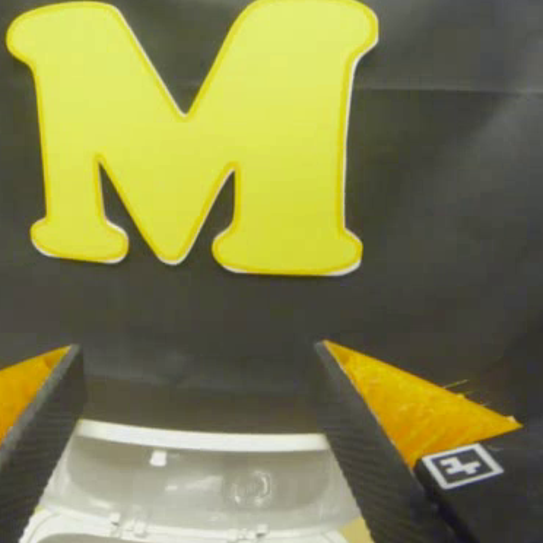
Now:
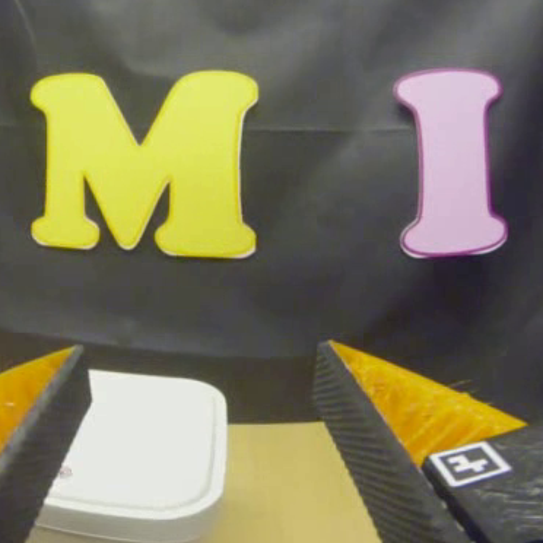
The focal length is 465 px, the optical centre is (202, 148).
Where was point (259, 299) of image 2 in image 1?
[359, 331]
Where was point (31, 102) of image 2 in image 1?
[9, 50]
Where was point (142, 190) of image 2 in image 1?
[191, 180]
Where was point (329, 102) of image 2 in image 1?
[476, 47]
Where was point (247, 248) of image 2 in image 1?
[349, 263]
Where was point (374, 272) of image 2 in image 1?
[518, 294]
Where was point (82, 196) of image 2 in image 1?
[98, 188]
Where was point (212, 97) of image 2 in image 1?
[302, 35]
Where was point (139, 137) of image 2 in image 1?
[183, 100]
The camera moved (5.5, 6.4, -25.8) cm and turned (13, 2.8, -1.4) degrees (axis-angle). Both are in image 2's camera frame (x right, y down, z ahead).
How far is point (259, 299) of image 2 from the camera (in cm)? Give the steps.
Same point in image 1: (359, 331)
Lens distortion: too large to triangulate
Estimated depth ≈ 63.4 cm
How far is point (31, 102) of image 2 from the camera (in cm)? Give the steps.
Same point in image 1: (9, 50)
Lens distortion: too large to triangulate
Estimated depth ≈ 71.0 cm
